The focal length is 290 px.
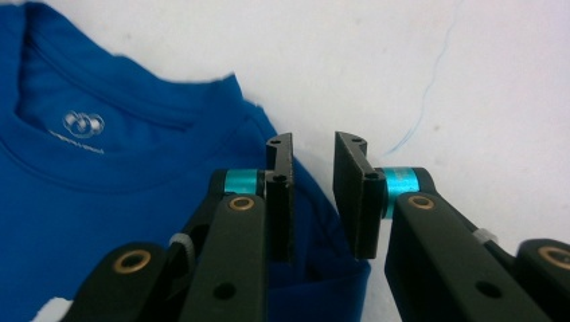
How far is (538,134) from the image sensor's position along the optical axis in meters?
0.12

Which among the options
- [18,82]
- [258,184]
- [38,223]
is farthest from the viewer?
[18,82]

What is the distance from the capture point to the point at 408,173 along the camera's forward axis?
0.264 feet

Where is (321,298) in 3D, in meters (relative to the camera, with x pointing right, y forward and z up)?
(0.011, 0.084, -0.040)

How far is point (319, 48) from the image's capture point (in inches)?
5.63

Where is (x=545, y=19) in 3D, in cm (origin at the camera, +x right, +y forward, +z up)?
(12.9, 14.4, 7.0)

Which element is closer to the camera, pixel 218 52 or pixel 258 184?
pixel 258 184

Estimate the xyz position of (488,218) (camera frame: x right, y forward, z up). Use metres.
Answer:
(0.075, 0.107, -0.021)

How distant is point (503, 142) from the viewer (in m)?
0.12

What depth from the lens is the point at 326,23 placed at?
0.15 metres

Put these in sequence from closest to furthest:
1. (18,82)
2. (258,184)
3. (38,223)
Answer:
(258,184)
(38,223)
(18,82)

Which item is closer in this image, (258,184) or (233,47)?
(258,184)

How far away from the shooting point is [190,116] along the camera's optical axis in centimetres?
12.3

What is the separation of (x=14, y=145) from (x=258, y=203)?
0.404 feet

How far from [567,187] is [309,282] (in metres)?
0.10

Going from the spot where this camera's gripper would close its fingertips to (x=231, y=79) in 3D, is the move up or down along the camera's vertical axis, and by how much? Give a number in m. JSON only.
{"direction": "up", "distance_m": 0.039}

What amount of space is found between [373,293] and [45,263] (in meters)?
0.12

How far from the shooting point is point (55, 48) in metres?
0.14

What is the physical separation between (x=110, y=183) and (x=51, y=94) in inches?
2.30

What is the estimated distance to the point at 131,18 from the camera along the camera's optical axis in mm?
159

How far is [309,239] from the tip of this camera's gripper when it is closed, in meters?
0.03

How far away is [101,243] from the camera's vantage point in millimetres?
106

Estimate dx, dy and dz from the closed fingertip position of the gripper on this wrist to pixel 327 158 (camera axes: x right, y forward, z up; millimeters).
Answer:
(9, 7, 7)

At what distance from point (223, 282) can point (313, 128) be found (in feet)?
0.29

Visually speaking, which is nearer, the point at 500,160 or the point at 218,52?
the point at 500,160

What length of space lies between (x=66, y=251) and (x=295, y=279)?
8.5cm

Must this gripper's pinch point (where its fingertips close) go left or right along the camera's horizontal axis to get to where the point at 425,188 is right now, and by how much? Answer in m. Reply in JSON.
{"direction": "right", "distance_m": 0.029}
